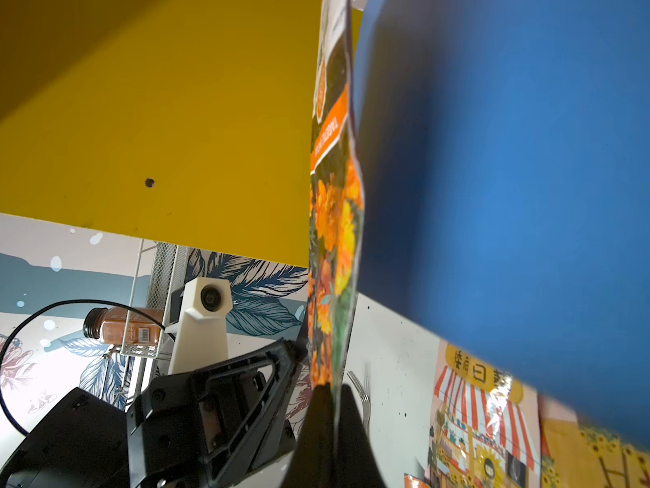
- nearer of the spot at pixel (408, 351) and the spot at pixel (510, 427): the spot at pixel (510, 427)
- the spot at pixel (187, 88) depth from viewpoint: 19.3 centimeters
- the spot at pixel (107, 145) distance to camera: 18.3 centimeters
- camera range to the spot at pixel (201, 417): 17.6 centimeters
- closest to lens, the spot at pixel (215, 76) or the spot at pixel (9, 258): the spot at pixel (215, 76)
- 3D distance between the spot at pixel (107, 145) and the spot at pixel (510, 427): 32.5 centimeters
